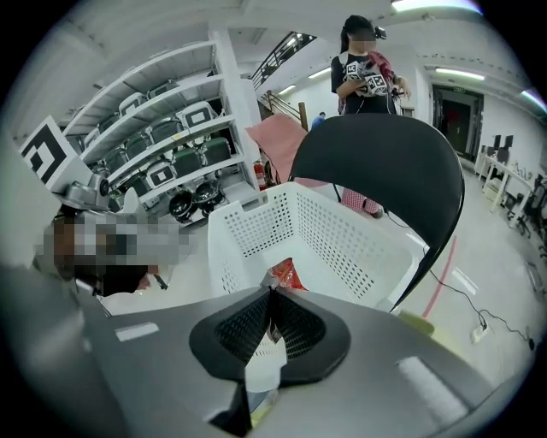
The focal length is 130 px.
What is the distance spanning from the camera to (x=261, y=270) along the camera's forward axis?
0.388 m

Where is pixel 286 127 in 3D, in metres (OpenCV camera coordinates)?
(0.076, -0.575, 0.677)

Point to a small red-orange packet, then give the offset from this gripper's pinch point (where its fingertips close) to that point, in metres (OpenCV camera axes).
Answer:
(285,276), offset (0.018, -0.001, 0.010)

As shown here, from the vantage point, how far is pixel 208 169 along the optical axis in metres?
1.172

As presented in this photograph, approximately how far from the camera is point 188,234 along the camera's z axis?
4.500 ft

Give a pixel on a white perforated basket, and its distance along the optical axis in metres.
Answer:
[343,239], 0.252 metres

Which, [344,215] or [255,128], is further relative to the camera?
[255,128]

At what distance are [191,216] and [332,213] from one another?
1.519 meters

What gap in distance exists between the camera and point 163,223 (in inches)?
54.62

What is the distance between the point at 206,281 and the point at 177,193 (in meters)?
1.177

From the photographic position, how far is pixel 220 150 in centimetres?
115.9

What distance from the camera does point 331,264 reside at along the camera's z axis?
0.326 meters

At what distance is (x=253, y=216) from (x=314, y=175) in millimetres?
213

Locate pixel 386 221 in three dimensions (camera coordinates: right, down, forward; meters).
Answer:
(1.004, -0.008, 0.939)

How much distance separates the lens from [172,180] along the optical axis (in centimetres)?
114.4

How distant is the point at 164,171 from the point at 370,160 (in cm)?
164.0

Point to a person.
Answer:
(364, 69)

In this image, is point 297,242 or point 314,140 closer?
point 314,140

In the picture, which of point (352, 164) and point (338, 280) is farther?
point (338, 280)

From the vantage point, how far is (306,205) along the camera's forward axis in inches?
13.46
